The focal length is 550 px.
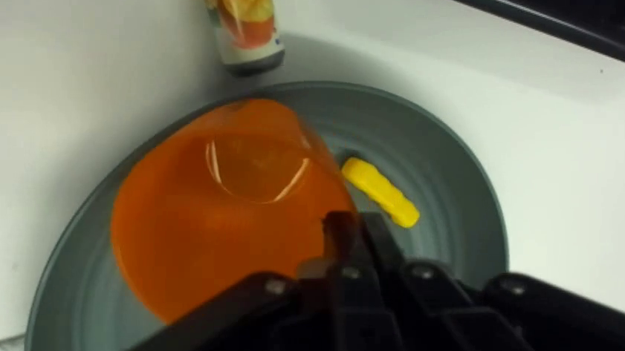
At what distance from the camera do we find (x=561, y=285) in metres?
0.387

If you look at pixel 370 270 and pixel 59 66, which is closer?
pixel 370 270

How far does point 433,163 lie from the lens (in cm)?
29.5

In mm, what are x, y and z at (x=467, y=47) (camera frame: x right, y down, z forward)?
(81, -68, 300)

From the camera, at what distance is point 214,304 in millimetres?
112

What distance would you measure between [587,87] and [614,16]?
4.2 cm

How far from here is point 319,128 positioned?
0.884 feet

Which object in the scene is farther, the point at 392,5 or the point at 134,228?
the point at 392,5

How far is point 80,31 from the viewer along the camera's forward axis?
216mm

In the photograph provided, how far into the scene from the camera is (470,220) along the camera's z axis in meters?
0.310

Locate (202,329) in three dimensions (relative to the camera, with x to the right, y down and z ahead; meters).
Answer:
(-0.021, 0.030, 0.103)

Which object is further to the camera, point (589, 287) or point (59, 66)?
point (589, 287)

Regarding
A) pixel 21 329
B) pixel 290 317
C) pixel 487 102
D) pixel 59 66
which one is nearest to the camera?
pixel 290 317

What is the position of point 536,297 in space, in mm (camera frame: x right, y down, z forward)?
(47, 26, 121)

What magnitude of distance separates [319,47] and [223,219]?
106 millimetres

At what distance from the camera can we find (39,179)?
0.225 m

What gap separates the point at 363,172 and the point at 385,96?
0.041 metres

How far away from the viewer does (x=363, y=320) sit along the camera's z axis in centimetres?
10.3

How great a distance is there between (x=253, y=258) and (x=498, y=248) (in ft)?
0.547

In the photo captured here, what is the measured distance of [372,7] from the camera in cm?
26.9

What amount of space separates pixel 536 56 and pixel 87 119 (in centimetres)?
24.4

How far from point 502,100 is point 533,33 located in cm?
4.0

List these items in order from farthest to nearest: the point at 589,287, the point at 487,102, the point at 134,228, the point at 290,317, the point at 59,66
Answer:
the point at 589,287
the point at 487,102
the point at 59,66
the point at 134,228
the point at 290,317
